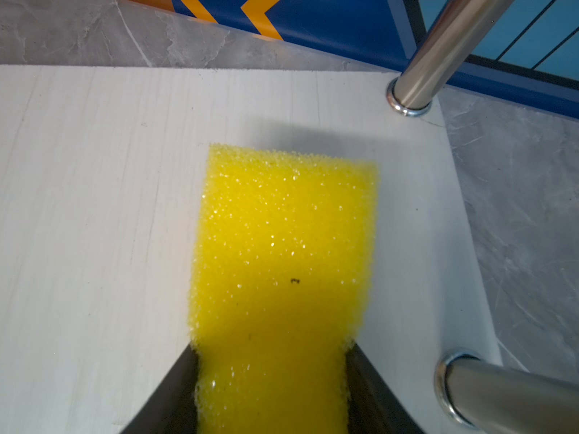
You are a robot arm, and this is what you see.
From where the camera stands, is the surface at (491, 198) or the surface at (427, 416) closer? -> the surface at (427, 416)
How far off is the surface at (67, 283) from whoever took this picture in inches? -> 4.7 inches
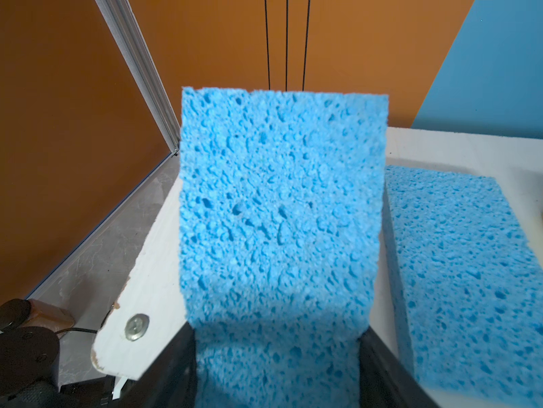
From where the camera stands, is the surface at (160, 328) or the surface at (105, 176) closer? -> the surface at (160, 328)
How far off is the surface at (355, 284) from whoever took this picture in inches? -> 3.2 inches
